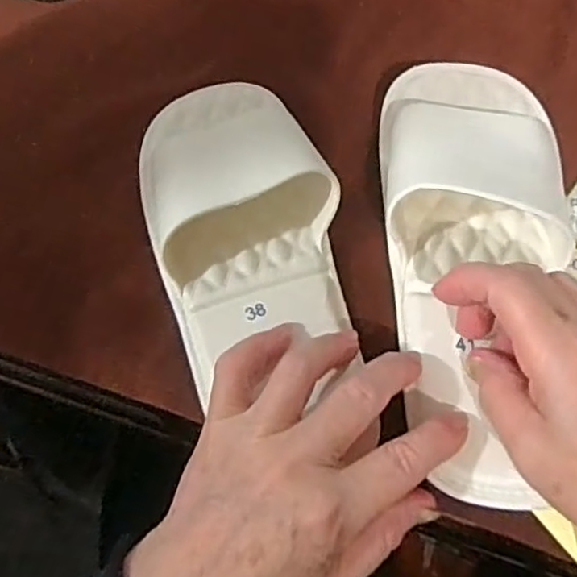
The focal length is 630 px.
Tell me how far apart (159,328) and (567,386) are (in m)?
0.193

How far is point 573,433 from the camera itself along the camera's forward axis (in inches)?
9.79

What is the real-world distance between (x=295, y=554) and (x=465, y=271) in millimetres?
135

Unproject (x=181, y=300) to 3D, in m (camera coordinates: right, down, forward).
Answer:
(-0.056, 0.004, 0.334)

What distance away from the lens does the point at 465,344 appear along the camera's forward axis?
0.321 meters

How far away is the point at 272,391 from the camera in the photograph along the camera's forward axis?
0.936ft

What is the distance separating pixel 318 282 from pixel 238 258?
0.148ft

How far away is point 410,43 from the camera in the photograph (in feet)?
1.461

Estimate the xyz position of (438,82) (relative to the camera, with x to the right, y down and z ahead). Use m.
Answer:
(0.095, -0.130, 0.379)

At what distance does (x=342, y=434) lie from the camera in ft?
0.906

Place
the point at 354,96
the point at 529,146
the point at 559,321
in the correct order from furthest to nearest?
the point at 354,96, the point at 529,146, the point at 559,321

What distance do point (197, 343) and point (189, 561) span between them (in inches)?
3.68

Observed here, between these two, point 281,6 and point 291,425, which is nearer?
point 291,425

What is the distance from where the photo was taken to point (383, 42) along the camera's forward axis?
17.50 inches

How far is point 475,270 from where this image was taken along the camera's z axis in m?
0.287

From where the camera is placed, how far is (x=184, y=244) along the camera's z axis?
34.5 cm

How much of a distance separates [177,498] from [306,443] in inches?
2.52

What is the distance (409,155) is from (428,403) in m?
0.124

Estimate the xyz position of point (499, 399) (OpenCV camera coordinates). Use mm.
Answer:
(90, 45, 285)

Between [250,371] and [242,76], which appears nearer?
[250,371]

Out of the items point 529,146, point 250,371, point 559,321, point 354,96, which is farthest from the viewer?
point 354,96

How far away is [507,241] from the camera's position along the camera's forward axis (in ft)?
1.136
